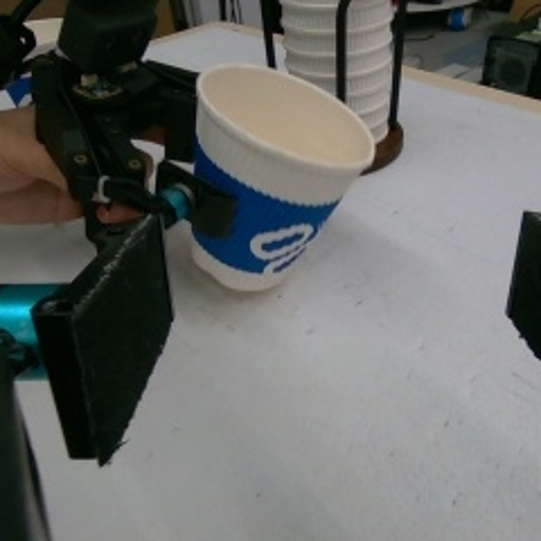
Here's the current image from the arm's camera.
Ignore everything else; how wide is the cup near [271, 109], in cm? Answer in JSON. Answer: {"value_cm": 6.7}
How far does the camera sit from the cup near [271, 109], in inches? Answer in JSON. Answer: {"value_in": 9.9}
